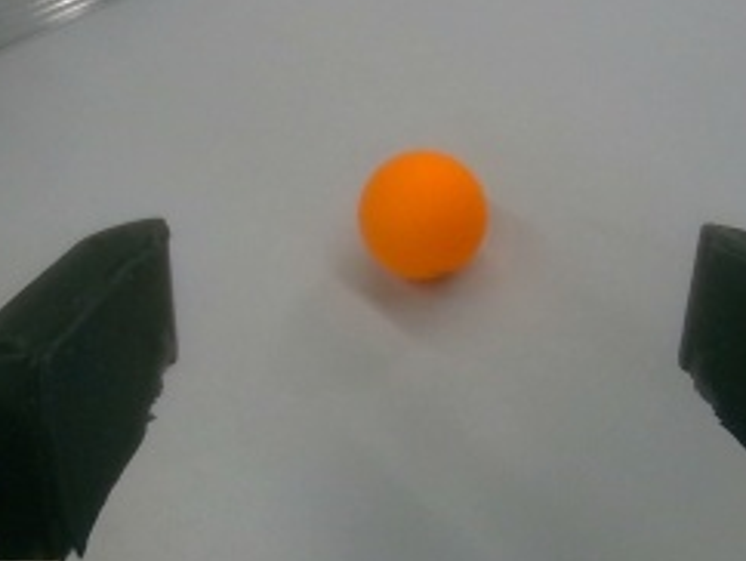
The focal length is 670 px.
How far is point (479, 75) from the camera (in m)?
0.293
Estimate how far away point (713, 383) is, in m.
0.089
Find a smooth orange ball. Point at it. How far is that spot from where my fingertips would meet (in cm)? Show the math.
Where the fingertips would meet: at (418, 248), depth ≈ 11.2 cm
Smooth orange ball: at (423, 214), depth ≈ 19.6 cm
Ahead = object depth − fingertip depth = 19.6 − 11.2 = 8.4 cm
Right of the fingertips ≈ 0.8 cm
Down from the fingertips ≈ -0.5 cm
Straight-line distance = √(ahead² + right² + down²) = √(8.4² + 0.8² + (-0.5)²) = 8.5 cm
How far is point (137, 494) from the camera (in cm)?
18.0
